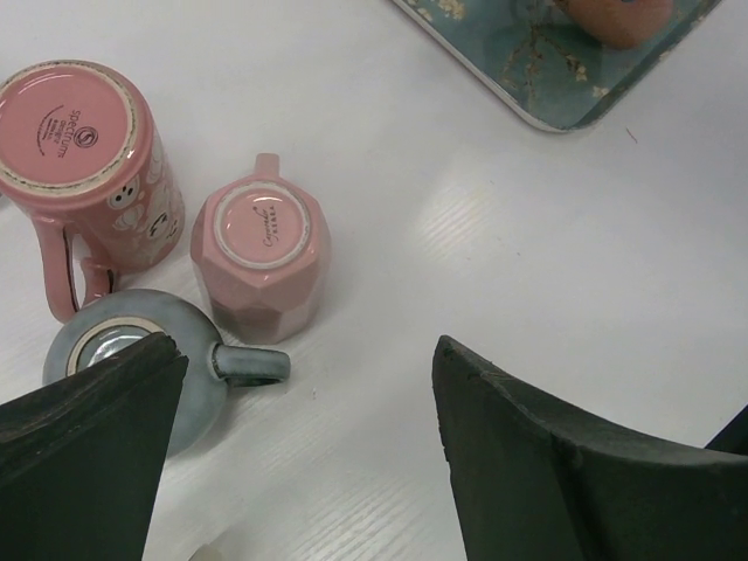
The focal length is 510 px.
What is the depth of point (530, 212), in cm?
39.5
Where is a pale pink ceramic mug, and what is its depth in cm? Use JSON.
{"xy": [70, 154], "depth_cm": 24.9}
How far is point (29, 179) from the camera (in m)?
0.241
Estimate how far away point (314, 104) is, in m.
0.401
